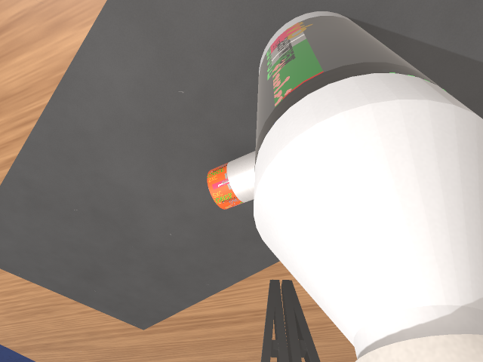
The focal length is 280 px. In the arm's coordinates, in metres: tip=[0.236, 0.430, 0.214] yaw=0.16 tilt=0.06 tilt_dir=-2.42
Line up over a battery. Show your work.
Battery: at (233, 182)
Spot straight below the gripper: (272, 127)
Error right in the image ≈ -0.025 m
Error up in the image ≈ -0.028 m
Image right, in the arm's axes = (cos(yaw), sin(yaw)) = (cos(0.16), sin(0.16)) = (0.987, 0.159)
Image up, in the arm's axes = (-sin(yaw), cos(yaw)) = (-0.159, 0.987)
Move = error right × image right + error up × image up = -0.025 × (0.987, 0.159) + (-0.028) × (-0.159, 0.987) = (-0.020, -0.032) m
Goal = tip + move = (0.236, 0.430) + (-0.020, -0.032) = (0.216, 0.398) m
Length of the move = √((-0.020)² + (-0.032)²) = 0.038 m
Lined up already (within 0.02 m)? 0.038 ≥ 0.02, so no
